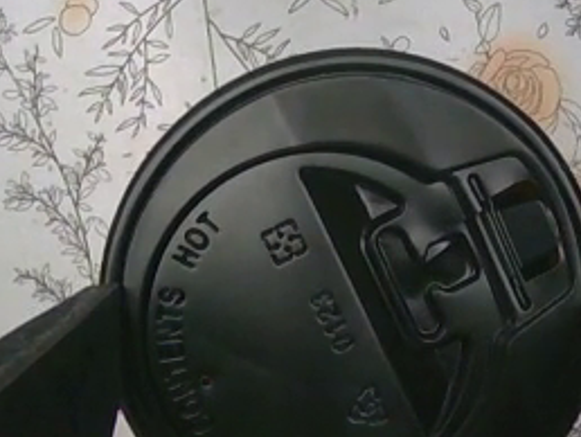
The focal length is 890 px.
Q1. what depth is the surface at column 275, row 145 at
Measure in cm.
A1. 14.5cm

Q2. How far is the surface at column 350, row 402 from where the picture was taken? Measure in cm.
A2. 14.6cm

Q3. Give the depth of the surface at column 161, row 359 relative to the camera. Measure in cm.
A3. 14.9cm

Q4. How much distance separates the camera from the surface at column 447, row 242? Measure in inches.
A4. 5.7in

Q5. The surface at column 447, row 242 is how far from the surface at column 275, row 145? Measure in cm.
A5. 3.2cm

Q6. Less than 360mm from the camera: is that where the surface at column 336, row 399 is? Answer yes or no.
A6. yes

